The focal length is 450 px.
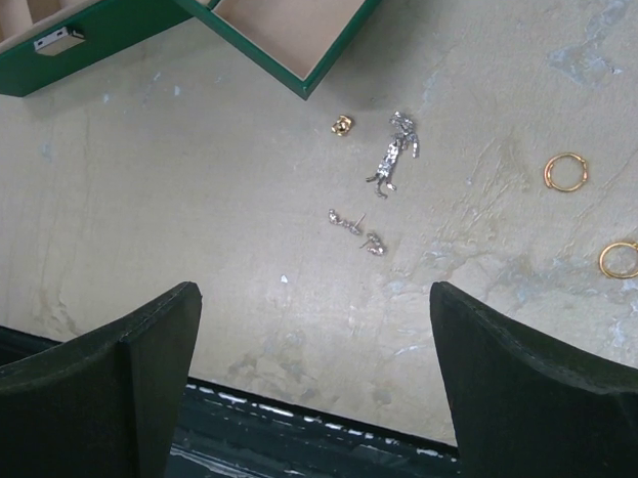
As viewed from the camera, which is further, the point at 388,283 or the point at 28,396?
the point at 388,283

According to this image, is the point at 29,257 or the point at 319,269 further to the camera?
the point at 29,257

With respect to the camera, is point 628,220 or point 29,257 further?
point 29,257

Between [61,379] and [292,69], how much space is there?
0.20 metres

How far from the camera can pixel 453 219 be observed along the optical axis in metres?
0.28

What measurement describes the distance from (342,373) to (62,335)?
0.916 feet

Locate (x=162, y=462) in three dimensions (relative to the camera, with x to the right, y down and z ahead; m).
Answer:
(-0.041, 0.058, 0.114)

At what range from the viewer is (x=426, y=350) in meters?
0.30

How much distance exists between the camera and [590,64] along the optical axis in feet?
0.80

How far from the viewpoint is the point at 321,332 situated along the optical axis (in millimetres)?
322

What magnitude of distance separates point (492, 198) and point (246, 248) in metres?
0.17

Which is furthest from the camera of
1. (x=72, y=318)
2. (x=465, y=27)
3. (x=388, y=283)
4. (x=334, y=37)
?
(x=72, y=318)

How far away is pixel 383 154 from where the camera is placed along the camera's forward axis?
0.29 meters

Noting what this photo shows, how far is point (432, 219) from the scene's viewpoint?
0.930ft

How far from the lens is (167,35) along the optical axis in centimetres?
33.5

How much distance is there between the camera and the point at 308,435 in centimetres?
33.3

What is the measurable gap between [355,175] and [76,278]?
279 mm

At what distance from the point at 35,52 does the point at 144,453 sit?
0.33 metres

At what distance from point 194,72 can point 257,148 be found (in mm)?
77

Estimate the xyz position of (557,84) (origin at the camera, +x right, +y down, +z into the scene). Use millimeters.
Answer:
(134, -87, 249)

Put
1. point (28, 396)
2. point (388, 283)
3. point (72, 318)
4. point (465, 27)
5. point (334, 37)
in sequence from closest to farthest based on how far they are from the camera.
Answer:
point (28, 396)
point (334, 37)
point (465, 27)
point (388, 283)
point (72, 318)

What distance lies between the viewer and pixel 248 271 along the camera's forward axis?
1.105 feet

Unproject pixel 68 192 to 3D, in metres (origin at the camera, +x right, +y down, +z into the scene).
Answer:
(-0.223, -0.041, 0.392)
